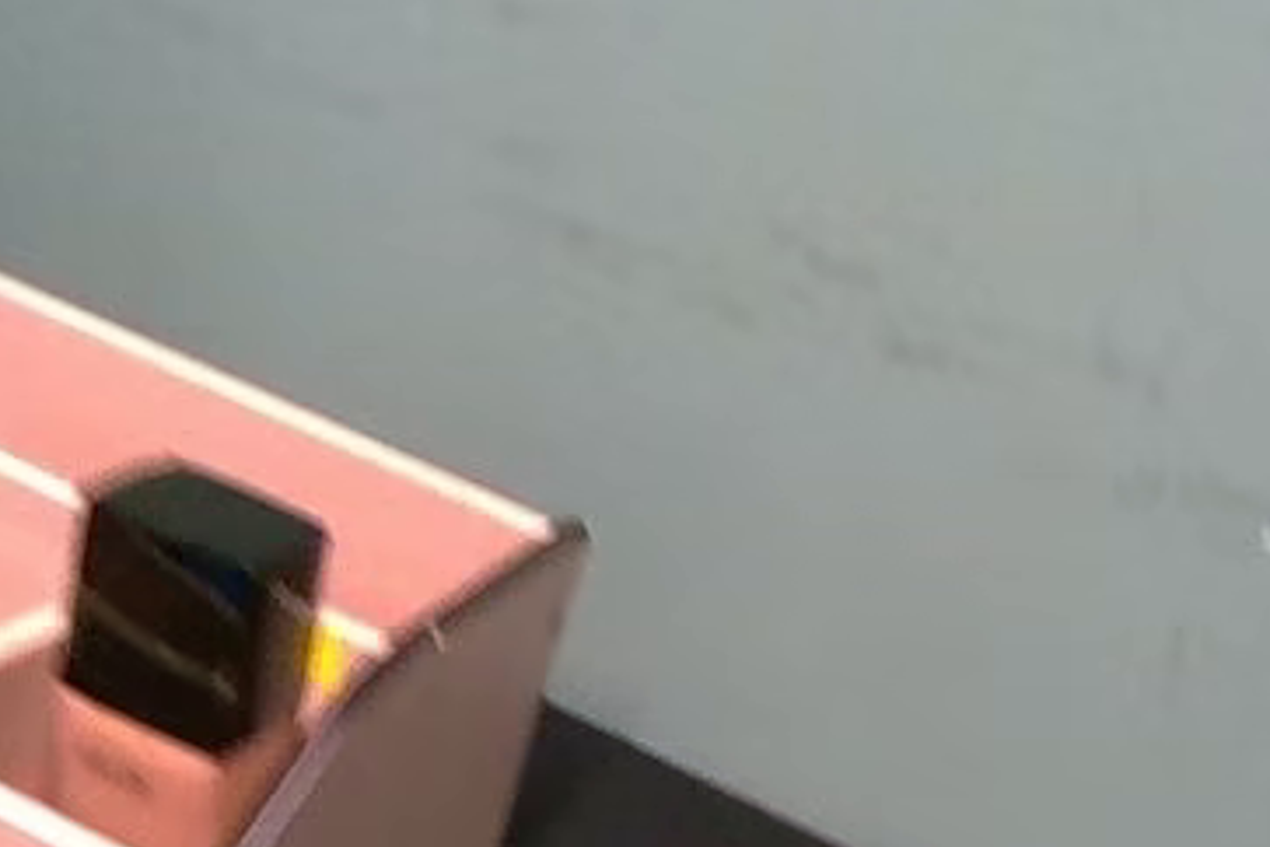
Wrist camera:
- Depth reading at the cap? Tell me briefly.
- The depth is 9.3 inches.
- width check, the cap vs 0.7 inches: is it wider
Answer yes or no.
- Yes.
